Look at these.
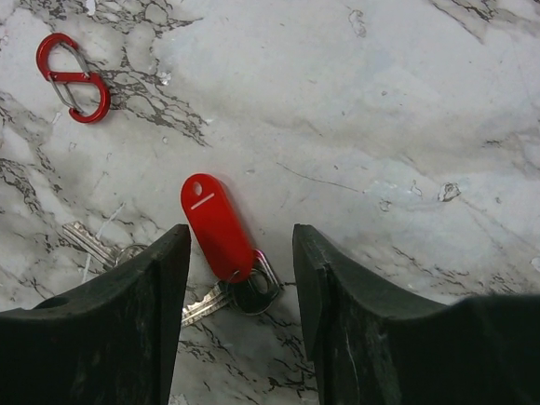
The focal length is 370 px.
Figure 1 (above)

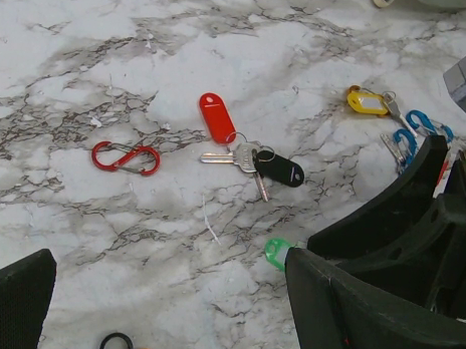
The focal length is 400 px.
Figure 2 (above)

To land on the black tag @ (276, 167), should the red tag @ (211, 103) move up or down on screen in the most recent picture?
Down

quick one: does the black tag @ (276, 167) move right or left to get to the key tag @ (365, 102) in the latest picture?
Right

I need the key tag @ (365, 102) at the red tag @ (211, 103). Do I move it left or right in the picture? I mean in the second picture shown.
Left

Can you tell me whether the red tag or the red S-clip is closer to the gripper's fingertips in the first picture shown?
The red tag

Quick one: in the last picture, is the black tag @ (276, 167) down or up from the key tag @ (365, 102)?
Down

